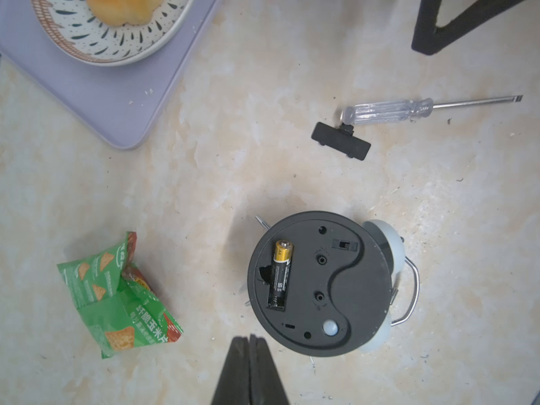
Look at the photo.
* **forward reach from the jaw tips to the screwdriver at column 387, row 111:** 164 mm
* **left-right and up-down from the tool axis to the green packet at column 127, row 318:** left 108 mm; down 92 mm
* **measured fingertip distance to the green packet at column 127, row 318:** 167 mm
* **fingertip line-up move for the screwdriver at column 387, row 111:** right 135 mm; up 72 mm
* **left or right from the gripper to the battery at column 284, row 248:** right
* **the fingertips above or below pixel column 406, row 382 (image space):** above
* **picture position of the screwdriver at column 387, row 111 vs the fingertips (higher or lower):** higher
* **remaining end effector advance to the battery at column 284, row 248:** 88 mm
